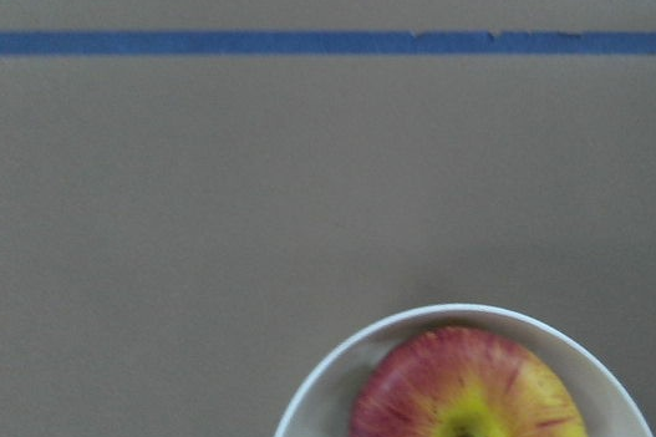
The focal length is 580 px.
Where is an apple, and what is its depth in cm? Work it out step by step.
Location: (467, 426)
Endpoints: (350, 420), (581, 420)
Apparent size = 581 - 350 = 231 px
Real size ~ 7.1 cm
Depth = focal length * real size / apparent size = 580 * 7.1 / 231 = 17.8 cm
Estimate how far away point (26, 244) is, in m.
0.216
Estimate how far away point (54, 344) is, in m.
0.212
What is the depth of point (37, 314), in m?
0.213
